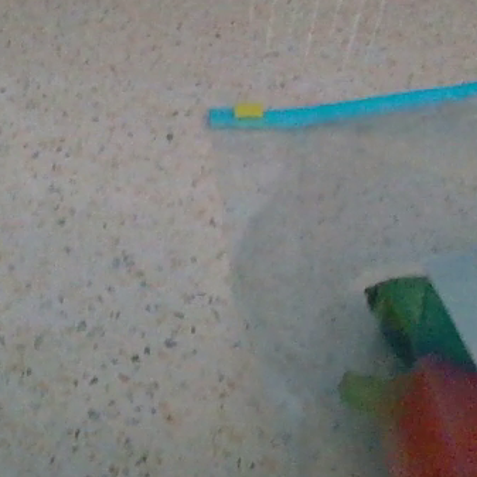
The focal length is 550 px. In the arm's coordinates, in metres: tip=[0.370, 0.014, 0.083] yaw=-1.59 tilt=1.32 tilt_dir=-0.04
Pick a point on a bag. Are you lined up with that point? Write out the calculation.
Bag: pixel (319, 220)
Where the gripper would land, going straight down: below the image
Offset right in the image ~ 0.049 m
Offset up in the image ~ 0.116 m
Image right, in the arm's axes = (cos(yaw), sin(yaw)) = (cos(-1.59), sin(-1.59)) = (-0.019, -1.000)
Image up, in the arm's axes = (-sin(yaw), cos(yaw)) = (1.000, -0.019)
Move = offset right * image right + offset up * image up = 0.049 * (-0.019, -1.000) + 0.116 * (1.000, -0.019) = (0.115, -0.051) m
Target = tip + move = (0.370, 0.014) + (0.115, -0.051) = (0.485, -0.037) m
Distance to move = sqrt(0.115**2 + (-0.051)**2) = 0.126 m
Lined up (within 0.02 m)? 0.126 >= 0.02, so no
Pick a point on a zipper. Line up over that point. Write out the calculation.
Zipper: pixel (419, 99)
Where the gripper would land, going straight down: below the image
Offset right in the image ~ 0.117 m
Offset up in the image ~ 0.211 m
Image right, in the arm's axes = (cos(yaw), sin(yaw)) = (cos(-1.59), sin(-1.59)) = (-0.019, -1.000)
Image up, in the arm's axes = (-sin(yaw), cos(yaw)) = (1.000, -0.019)
Move = offset right * image right + offset up * image up = 0.117 * (-0.019, -1.000) + 0.211 * (1.000, -0.019) = (0.209, -0.121) m
Target = tip + move = (0.370, 0.014) + (0.209, -0.121) = (0.579, -0.107) m
Distance to move = sqrt(0.209**2 + (-0.121)**2) = 0.241 m
Lined up already (within 0.02 m)? 0.241 >= 0.02, so no
